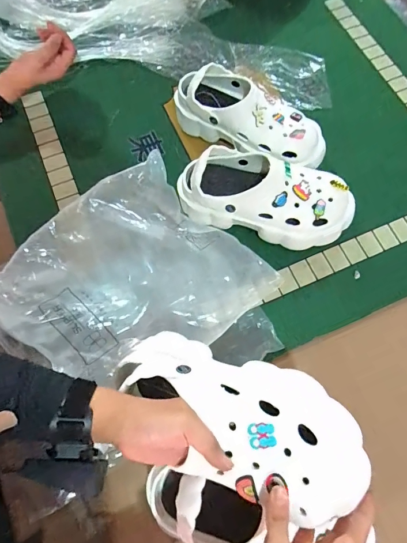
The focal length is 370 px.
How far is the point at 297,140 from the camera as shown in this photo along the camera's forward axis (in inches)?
22.88

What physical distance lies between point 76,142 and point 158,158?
186 millimetres

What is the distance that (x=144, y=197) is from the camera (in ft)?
1.94

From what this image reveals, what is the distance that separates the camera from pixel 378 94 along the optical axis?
0.72 metres

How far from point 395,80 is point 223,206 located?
461 mm

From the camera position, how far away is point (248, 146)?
0.59 m

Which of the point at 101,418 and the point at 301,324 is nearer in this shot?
the point at 101,418

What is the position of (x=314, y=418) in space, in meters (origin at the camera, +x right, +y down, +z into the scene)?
(0.103, 0.136, 0.346)

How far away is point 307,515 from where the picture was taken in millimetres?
322

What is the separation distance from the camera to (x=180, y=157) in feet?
2.22

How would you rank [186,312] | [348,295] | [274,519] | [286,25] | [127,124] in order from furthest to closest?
[286,25] → [127,124] → [348,295] → [186,312] → [274,519]

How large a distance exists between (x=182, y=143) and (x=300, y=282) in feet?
1.06

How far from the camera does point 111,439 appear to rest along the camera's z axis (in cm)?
34.5

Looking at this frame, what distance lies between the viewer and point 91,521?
0.49 m

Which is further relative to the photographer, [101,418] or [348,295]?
[348,295]

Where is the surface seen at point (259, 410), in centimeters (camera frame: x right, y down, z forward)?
(5.2, 13.1, 35.2)

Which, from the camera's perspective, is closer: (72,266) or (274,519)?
(274,519)

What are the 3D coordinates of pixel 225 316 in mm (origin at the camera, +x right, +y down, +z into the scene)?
(32, 66, 546)

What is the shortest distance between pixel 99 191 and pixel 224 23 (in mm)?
468

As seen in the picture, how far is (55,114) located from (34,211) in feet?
0.63

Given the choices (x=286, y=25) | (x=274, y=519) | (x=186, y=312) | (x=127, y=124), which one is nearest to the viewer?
(x=274, y=519)

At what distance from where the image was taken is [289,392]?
36.2 cm

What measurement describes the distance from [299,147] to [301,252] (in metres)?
0.17
